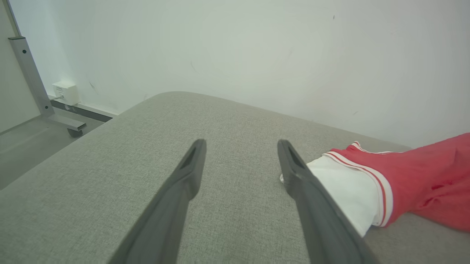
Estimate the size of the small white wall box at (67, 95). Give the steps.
Real span ≈ 11.6 cm
Edges: (62, 80), (71, 105)
Apparent span = sqrt((71 - 62)^2 + (105 - 80)^2) = 27 px
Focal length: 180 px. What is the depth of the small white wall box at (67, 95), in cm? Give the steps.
Distance = focal length * real span / apparent span = 180 * 11.6 / 27 = 77.3 cm
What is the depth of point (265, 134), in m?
0.337
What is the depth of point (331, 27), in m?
0.488
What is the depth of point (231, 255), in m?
0.169
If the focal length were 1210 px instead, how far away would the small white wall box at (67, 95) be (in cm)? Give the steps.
Distance = focal length * real span / apparent span = 1210 * 11.6 / 27 = 519.9 cm
